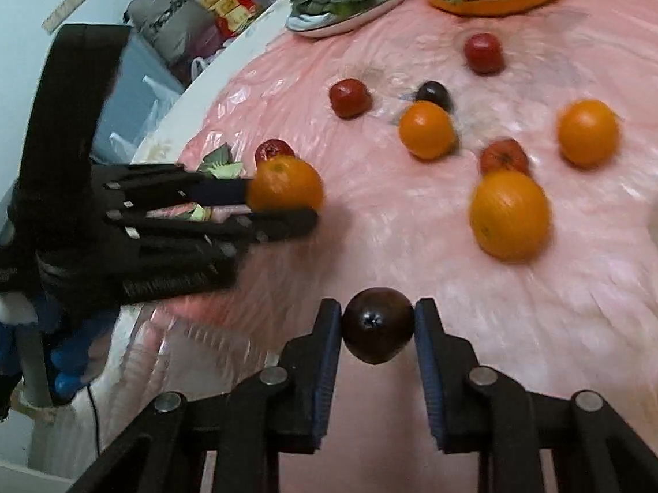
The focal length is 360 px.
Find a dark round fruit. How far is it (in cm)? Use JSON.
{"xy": [378, 319], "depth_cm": 11.8}
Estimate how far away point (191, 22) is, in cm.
119.6
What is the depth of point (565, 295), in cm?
15.0
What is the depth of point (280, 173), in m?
0.185
